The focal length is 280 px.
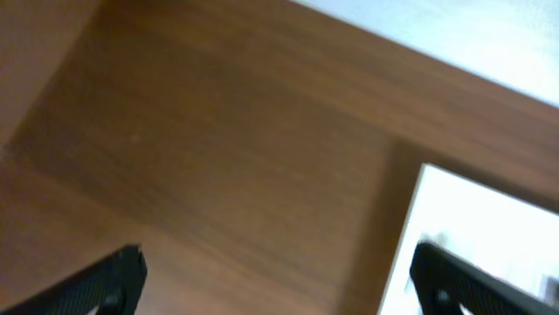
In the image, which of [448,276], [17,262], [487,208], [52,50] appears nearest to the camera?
[448,276]

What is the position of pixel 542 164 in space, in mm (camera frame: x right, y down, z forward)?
(392, 10, 418)

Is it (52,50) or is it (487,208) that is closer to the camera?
(487,208)

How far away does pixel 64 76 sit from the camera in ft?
1.448

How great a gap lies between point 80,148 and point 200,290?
271 mm

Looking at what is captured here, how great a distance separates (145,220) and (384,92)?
403 millimetres

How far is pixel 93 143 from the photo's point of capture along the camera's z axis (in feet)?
1.372

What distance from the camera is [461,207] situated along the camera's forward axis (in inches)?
15.01

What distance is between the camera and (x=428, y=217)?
0.399m

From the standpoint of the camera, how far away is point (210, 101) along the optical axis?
435mm

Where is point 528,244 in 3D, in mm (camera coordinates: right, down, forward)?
(330, 114, 372)

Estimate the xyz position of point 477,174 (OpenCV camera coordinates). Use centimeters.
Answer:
(29.0, 2.4, 41.4)

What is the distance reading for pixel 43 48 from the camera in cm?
41.2

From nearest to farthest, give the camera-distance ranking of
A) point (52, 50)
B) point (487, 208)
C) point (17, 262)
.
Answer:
point (487, 208), point (17, 262), point (52, 50)

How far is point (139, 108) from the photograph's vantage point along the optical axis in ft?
1.414

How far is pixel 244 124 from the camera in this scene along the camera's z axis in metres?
0.428

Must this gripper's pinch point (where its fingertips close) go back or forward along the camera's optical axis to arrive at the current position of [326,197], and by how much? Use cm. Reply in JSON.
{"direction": "forward", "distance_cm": 30.9}

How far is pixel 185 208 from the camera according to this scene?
0.399 m

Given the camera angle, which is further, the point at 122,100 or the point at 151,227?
the point at 122,100

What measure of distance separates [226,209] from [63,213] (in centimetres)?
23.0

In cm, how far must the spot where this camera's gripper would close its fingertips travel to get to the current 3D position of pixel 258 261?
30.9

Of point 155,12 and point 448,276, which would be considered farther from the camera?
point 155,12

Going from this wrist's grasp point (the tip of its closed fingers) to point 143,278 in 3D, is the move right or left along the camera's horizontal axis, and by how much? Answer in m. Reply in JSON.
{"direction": "left", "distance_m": 0.045}

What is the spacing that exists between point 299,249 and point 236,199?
0.367ft

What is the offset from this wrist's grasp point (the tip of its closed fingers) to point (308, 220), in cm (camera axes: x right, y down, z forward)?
(4.1, 5.4, 30.2)

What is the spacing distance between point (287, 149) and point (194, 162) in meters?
0.138

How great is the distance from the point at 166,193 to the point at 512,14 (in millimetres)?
506
